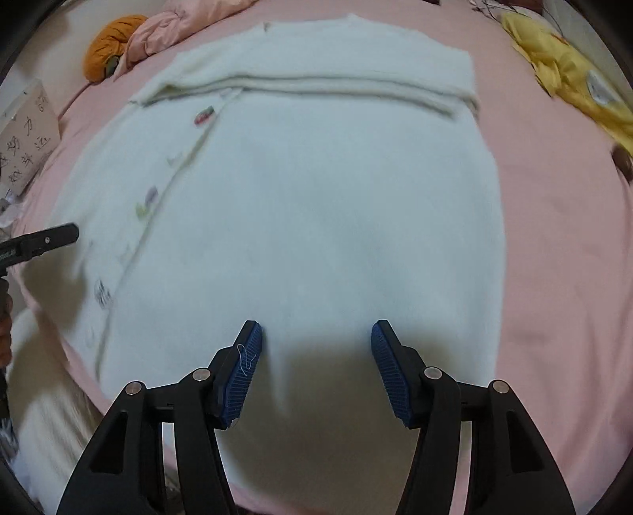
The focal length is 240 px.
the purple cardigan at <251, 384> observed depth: Can't see any purple cardigan
